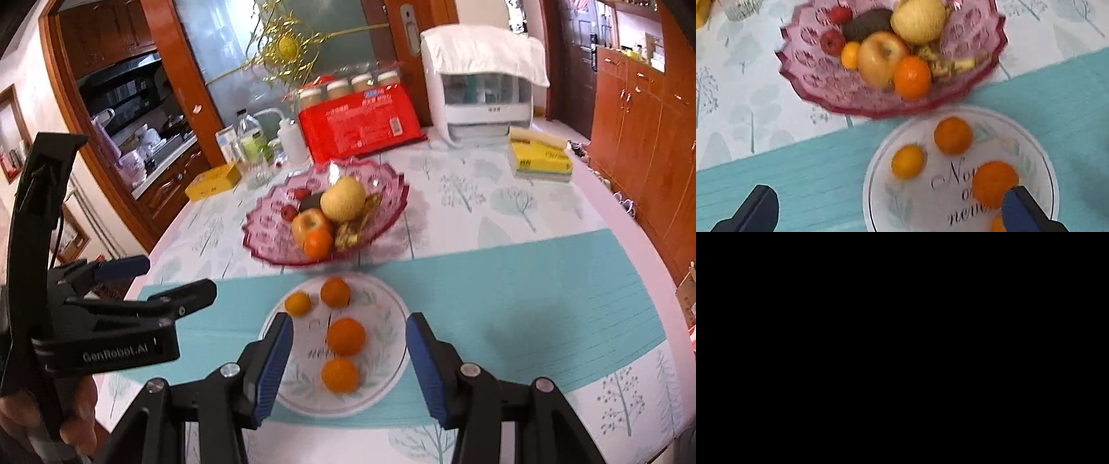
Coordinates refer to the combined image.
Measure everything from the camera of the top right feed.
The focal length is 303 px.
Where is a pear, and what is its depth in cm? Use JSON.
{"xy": [919, 15], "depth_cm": 32.5}
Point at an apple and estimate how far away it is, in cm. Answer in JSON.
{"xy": [881, 60], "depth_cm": 33.2}
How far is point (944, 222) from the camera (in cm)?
27.5
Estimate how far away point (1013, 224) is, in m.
0.100
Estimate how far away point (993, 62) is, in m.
0.289
